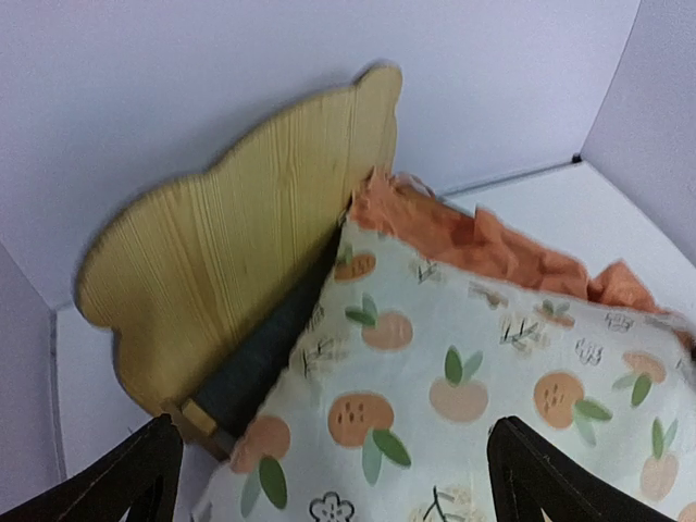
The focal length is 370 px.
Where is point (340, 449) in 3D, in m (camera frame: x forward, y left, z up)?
(0.190, -0.002, -0.110)

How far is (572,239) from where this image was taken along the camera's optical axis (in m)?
0.56

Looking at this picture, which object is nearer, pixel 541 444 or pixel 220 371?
pixel 541 444

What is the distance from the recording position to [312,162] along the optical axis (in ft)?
0.94

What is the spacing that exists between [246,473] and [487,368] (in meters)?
0.17

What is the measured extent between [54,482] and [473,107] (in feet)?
2.43

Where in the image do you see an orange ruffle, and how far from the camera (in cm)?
(467, 234), 42.2 cm

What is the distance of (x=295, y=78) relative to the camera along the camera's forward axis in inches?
14.39

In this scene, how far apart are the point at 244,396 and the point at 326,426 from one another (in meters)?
0.11

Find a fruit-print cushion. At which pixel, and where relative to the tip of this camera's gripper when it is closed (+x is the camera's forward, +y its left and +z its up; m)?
(491,370), offset (0.120, -0.097, -0.020)

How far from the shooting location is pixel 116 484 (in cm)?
6.2

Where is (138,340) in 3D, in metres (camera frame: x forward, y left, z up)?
(0.201, 0.122, -0.053)

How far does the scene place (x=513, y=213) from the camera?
601 mm

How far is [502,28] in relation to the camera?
0.42m

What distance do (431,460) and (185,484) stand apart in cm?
25.8

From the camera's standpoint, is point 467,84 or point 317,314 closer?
point 317,314

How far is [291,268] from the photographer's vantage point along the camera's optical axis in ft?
1.13

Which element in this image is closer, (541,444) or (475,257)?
(541,444)

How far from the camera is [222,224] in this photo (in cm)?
22.7

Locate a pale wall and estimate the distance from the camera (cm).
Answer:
[218, 76], 32.6 cm

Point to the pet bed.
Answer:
[234,256]
